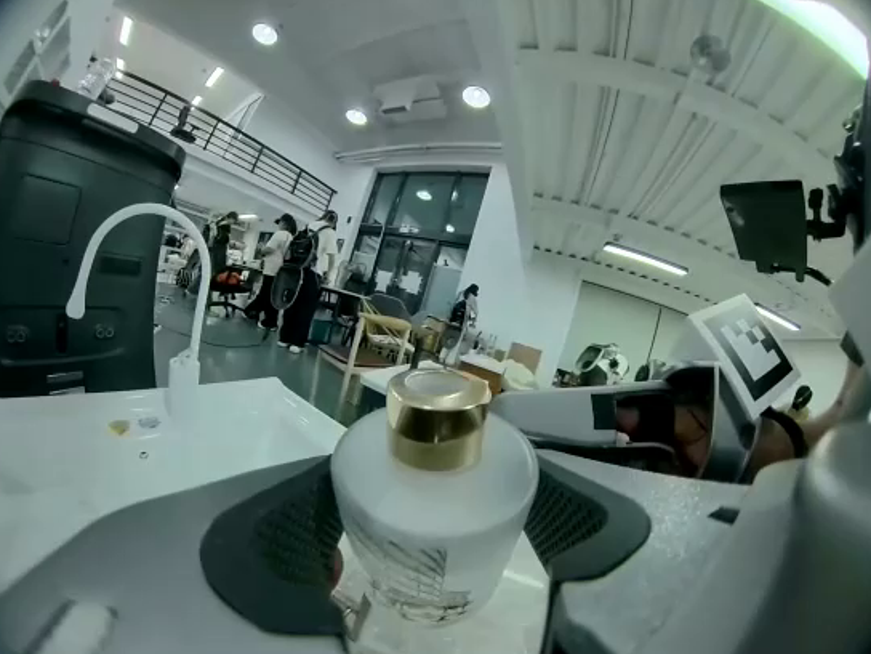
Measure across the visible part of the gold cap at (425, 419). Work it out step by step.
True span ≈ 2.5 cm
Endpoints: (388, 419), (484, 419)
Apparent span = 484 - 388 = 96 px
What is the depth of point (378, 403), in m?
0.924
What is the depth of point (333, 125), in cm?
463.0
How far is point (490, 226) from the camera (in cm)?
461.4
